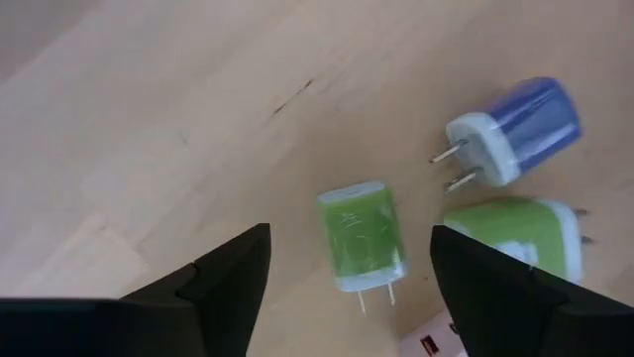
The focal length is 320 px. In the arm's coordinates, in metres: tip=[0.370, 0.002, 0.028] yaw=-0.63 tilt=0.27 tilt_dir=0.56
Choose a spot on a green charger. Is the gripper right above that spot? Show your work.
Green charger: pixel (361, 236)
Going straight down, the gripper lands at: (340, 224)
Gap right in the picture ≈ 0.008 m
Gap up in the picture ≈ -0.004 m
Picture right, in the arm's axes = (cos(yaw), sin(yaw)) = (cos(-0.63), sin(-0.63)) = (0.808, -0.589)
Picture up, in the arm's axes = (-sin(yaw), cos(yaw)) = (0.589, 0.808)
Move = gap right * picture right + gap up * picture up = 0.008 * (0.808, -0.589) + (-0.004) * (0.589, 0.808) = (0.004, -0.008) m
Target = tip + move = (0.370, 0.002) + (0.004, -0.008) = (0.374, -0.006) m
Length of the move = sqrt(0.004^2 + (-0.008)^2) = 0.009 m
Lined up (within 0.02 m)? 0.009 < 0.02, so yes
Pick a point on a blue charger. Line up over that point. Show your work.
Blue charger: pixel (515, 129)
Going straight down, the gripper lands at: (340, 224)
Gap right in the picture ≈ 0.058 m
Gap up in the picture ≈ 0.036 m
Picture right, in the arm's axes = (cos(yaw), sin(yaw)) = (cos(-0.63), sin(-0.63)) = (0.808, -0.589)
Picture up, in the arm's axes = (-sin(yaw), cos(yaw)) = (0.589, 0.808)
Move = gap right * picture right + gap up * picture up = 0.058 * (0.808, -0.589) + 0.036 * (0.589, 0.808) = (0.068, -0.005) m
Target = tip + move = (0.370, 0.002) + (0.068, -0.005) = (0.438, -0.003) m
Length of the move = sqrt(0.068^2 + (-0.005)^2) = 0.068 m
Lined up before the move (within 0.02 m)? 0.068 >= 0.02, so no
